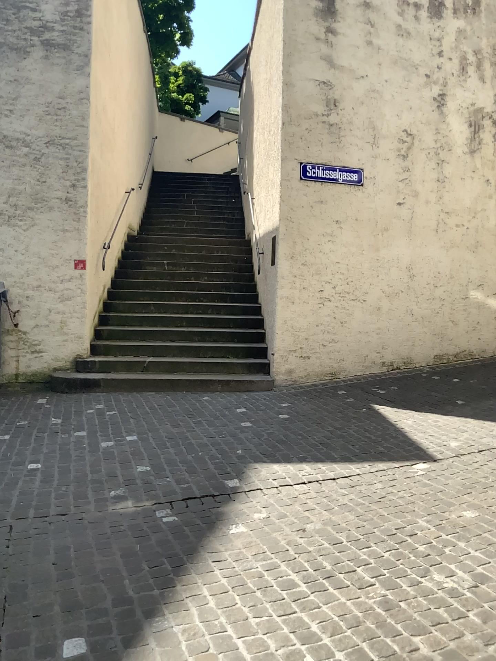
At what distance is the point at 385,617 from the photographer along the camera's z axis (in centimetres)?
229

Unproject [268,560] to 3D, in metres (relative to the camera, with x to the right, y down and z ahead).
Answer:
(0.10, 1.17, 2.77)

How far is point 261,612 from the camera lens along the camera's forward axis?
2314mm

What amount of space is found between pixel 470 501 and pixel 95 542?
228 cm

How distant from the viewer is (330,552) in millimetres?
2834

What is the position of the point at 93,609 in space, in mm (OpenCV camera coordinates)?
(-666, 1199, 2348)

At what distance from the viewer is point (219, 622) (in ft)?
7.35

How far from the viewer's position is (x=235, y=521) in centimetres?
325

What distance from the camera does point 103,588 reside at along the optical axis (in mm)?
2516

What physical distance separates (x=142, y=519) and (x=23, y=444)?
1.87 metres

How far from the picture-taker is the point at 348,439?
482 centimetres

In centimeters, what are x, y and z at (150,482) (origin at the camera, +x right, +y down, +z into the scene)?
(-70, 109, 390)

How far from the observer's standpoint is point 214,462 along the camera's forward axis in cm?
434

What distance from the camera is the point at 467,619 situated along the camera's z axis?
7.47 ft
